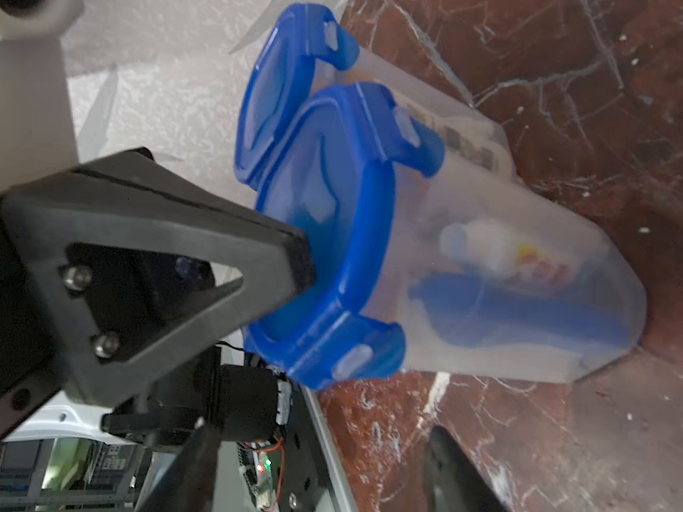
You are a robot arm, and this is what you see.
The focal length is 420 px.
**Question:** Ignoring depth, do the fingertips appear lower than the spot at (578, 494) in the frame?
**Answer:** No

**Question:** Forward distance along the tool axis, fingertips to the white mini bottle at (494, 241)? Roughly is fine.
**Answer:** ~5 cm

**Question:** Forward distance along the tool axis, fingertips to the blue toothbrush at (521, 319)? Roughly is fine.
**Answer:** ~4 cm

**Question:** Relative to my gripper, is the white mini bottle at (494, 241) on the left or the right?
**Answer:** Right

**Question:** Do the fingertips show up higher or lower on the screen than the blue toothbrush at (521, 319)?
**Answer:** Lower

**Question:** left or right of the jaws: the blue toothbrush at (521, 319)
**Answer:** Right

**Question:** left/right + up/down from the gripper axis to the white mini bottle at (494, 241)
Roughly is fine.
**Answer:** 5 cm right, 2 cm up

